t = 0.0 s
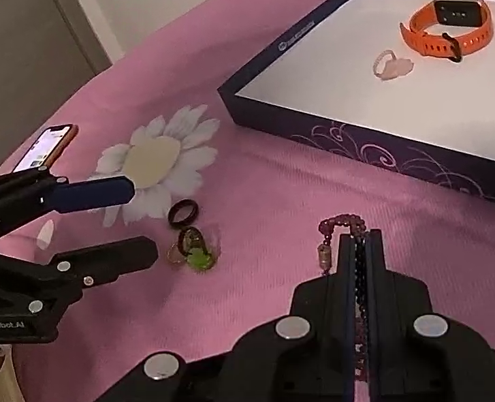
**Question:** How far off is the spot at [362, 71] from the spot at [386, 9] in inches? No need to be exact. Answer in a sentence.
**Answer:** As the crow flies, the spot at [386, 9] to the spot at [362, 71] is 4 inches.

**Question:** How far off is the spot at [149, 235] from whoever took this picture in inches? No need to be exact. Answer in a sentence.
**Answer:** From the lens, the spot at [149, 235] is about 11 inches away.

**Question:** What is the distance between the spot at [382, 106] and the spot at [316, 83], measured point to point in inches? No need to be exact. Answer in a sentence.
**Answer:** The spot at [382, 106] and the spot at [316, 83] are 3 inches apart.

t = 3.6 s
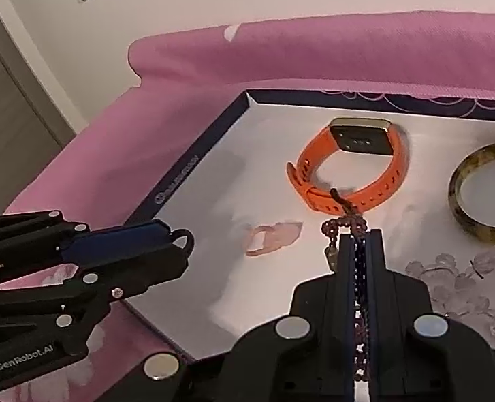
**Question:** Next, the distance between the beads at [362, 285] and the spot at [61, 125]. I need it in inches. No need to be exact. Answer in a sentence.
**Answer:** Between the beads at [362, 285] and the spot at [61, 125], the distance is 62 inches.

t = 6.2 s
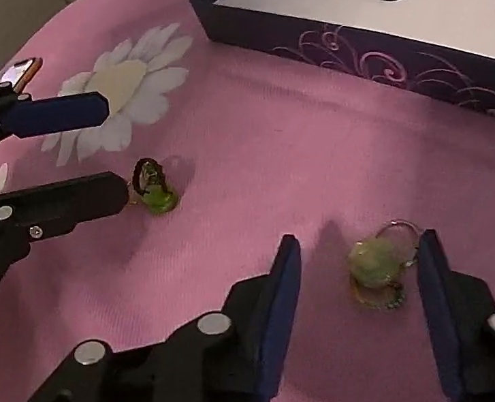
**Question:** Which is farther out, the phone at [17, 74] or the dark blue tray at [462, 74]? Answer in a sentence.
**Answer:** Of the phone at [17, 74] and the dark blue tray at [462, 74], the more distant from the viewpoint is the phone.

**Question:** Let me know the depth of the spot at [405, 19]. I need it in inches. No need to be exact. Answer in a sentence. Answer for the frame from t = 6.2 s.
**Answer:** From the lens, the spot at [405, 19] is about 8 inches away.

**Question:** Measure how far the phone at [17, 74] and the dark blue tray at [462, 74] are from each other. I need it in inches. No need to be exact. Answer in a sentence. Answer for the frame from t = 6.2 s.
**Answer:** Between the phone at [17, 74] and the dark blue tray at [462, 74], the distance is 17 inches.

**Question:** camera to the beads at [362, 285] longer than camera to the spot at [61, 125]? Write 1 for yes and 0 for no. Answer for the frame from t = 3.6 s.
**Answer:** 0

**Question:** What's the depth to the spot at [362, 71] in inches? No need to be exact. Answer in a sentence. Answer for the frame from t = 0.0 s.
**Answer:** The camera sees the spot at [362, 71] at a depth of 12 inches.

